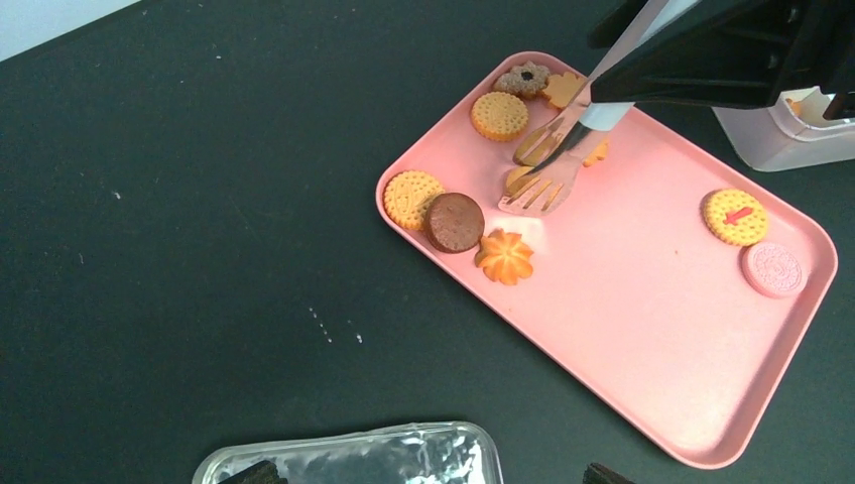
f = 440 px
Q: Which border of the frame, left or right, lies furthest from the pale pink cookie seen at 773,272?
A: Left.
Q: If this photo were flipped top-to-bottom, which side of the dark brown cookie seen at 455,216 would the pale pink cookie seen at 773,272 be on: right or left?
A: Right.
